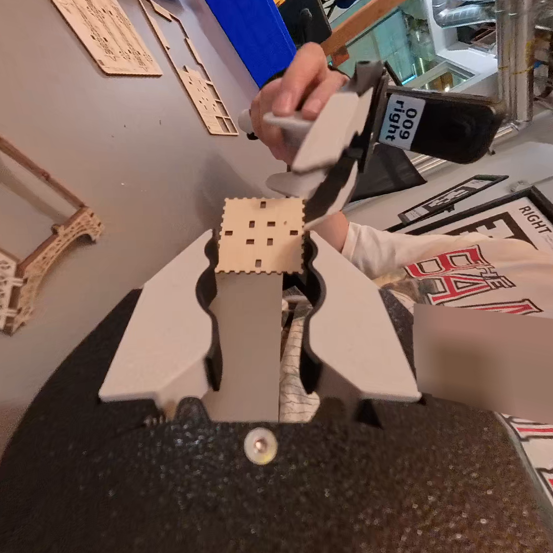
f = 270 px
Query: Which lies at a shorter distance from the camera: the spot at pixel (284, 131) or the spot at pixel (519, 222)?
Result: The spot at pixel (284, 131), I think.
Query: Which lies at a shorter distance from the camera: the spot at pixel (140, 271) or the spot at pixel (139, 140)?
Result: The spot at pixel (140, 271), I think.
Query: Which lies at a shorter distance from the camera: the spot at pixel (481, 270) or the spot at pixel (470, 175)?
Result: The spot at pixel (481, 270), I think.
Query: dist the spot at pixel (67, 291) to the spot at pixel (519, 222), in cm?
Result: That's roughly 90.9 cm.
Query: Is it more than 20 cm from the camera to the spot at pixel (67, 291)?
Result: No
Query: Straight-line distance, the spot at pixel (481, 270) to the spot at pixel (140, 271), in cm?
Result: Roughly 41.0 cm.
